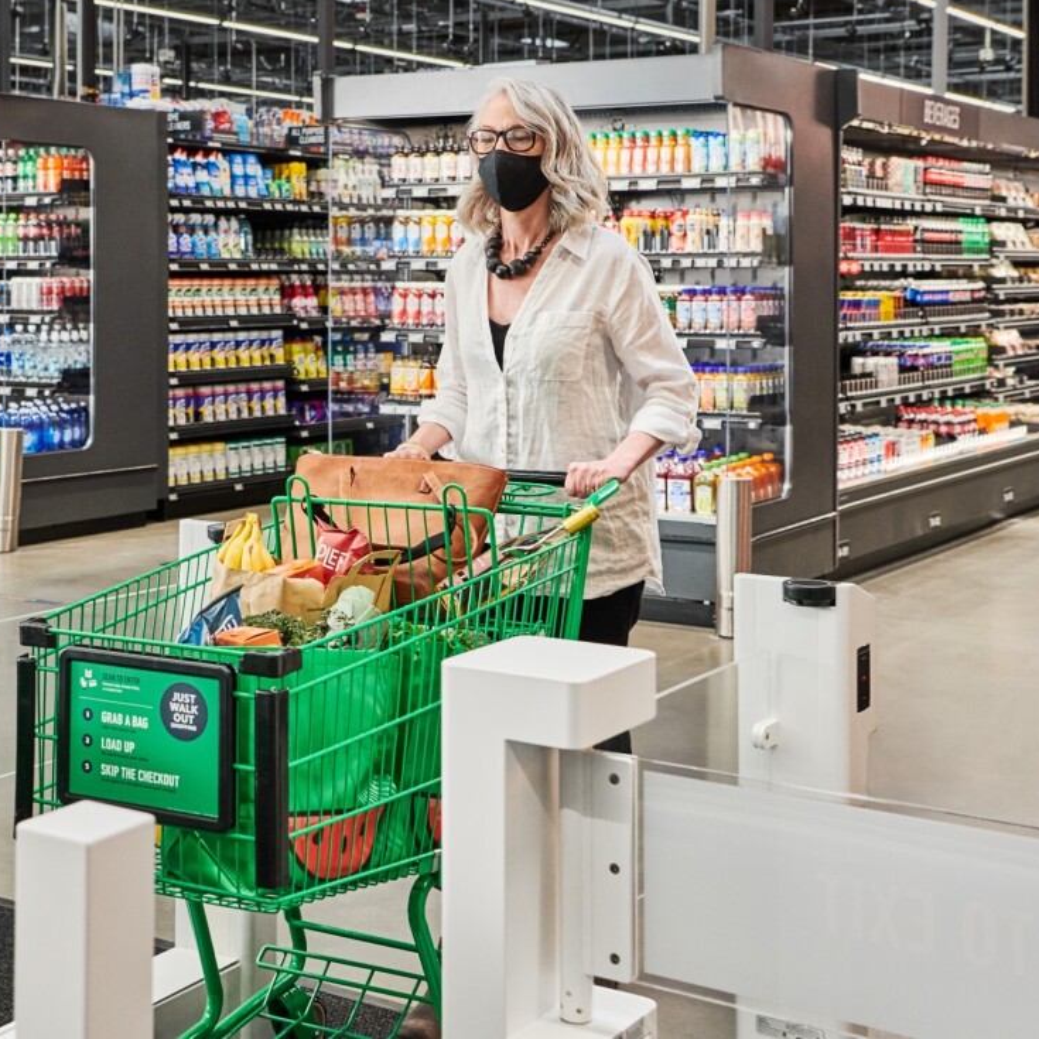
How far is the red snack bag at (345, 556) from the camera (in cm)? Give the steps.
Endpoints: (314, 553), (372, 553)
Actual size ≈ 8.0 cm
Size in the image = 372 − 314 = 58 px
Focal length ≈ 1720 px
Distance from the camera = focal length × actual size ÷ size in the image = 1720 × 8.0 ÷ 58 = 237.2 cm
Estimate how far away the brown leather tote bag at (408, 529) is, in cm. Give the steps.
Endpoints: (283, 530), (488, 529)
Actual size ≈ 30.6 cm
Size in the image = √((488 − 283)² + (530 − 529)²) = 205 px
Distance from the camera = focal length × actual size ÷ size in the image = 1720 × 30.6 ÷ 205 = 256.7 cm
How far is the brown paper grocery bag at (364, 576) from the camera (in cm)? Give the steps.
Endpoints: (326, 584), (394, 584)
Actual size ≈ 9.4 cm
Size in the image = 394 − 326 = 68 px
Distance from the camera = focal length × actual size ÷ size in the image = 1720 × 9.4 ÷ 68 = 237.8 cm
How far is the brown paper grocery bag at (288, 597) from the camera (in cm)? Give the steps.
Endpoints: (240, 595), (325, 600)
Actual size ≈ 11.2 cm
Size in the image = √((325 − 240)² + (600 − 595)²) = 85 px
Distance from the camera = focal length × actual size ÷ size in the image = 1720 × 11.2 ÷ 85 = 226.6 cm
